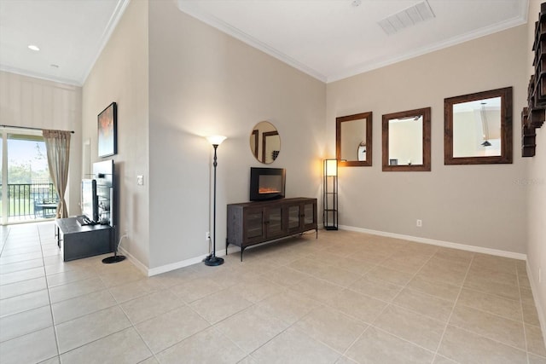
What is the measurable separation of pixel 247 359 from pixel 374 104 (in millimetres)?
4670

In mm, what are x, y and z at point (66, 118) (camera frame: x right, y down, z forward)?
(-4960, -1514, 5949)

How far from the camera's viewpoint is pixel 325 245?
159 inches

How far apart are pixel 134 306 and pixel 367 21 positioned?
438 cm

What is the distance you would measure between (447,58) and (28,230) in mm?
8346

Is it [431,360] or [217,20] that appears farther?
[217,20]

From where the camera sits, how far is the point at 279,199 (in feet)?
14.2

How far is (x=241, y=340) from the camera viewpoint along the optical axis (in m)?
1.71

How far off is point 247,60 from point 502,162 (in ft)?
13.1

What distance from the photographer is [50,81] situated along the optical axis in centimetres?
573

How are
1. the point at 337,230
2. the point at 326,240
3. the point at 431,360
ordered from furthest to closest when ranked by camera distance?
the point at 337,230 → the point at 326,240 → the point at 431,360

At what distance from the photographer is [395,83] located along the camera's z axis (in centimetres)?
453

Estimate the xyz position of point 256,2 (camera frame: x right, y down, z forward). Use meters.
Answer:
(-0.21, -2.22, 3.07)

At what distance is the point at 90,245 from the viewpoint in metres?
3.47

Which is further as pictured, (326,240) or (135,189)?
(326,240)

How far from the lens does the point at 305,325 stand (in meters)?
1.89

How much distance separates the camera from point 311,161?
5.16m

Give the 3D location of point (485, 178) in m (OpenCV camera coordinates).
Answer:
(3.11, -0.05, 3.64)

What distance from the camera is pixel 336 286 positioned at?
8.36 ft

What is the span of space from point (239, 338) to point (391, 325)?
115 cm

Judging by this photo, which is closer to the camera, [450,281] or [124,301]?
[124,301]

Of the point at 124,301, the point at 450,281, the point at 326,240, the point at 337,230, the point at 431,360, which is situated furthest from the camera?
the point at 337,230

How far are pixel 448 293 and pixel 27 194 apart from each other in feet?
27.1
